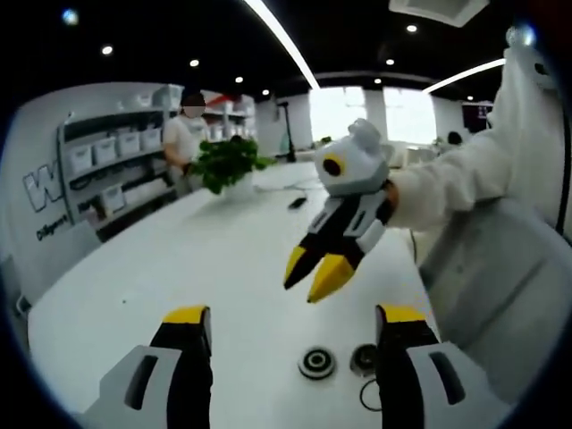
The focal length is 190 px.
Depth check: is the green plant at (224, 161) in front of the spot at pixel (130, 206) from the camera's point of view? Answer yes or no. Yes.
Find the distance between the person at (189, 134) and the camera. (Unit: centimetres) 127.2 cm.
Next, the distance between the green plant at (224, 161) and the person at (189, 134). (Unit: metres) 0.917 m.
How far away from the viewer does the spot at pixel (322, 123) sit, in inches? 169.9 in.
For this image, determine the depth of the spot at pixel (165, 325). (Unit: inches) 2.8 in.
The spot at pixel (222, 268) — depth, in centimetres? 38.5 cm.
